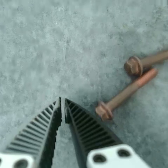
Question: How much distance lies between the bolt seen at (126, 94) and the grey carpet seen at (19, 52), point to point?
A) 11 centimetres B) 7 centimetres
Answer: A) 11 centimetres

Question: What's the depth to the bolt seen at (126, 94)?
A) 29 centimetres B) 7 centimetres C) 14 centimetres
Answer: C) 14 centimetres

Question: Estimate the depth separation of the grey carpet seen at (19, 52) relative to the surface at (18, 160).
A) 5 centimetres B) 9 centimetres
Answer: B) 9 centimetres

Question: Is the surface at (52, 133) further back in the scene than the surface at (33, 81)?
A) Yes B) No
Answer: B) No

